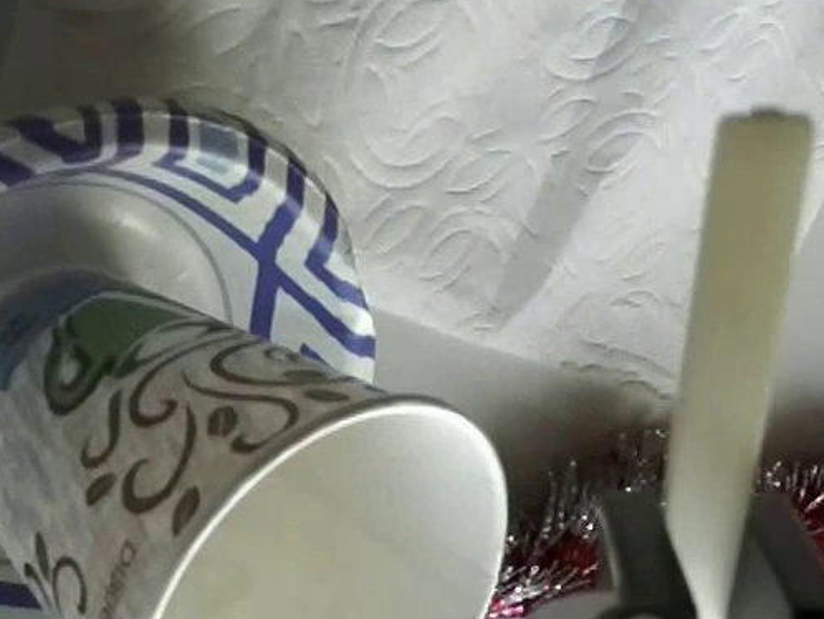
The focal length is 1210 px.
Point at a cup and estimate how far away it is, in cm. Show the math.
Pixel: (151, 429)
Edge pixels: (27, 582), (360, 382)
Apparent size = √((360 − 27)² + (582 − 382)²) = 388 px
Real size ≈ 7.5 cm
Distance = focal length × real size / apparent size = 1210 × 7.5 / 388 = 23.4 cm
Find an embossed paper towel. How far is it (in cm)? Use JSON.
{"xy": [490, 7], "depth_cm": 33.1}
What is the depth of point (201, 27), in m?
0.275
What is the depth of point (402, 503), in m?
0.239
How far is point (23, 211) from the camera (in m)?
0.262
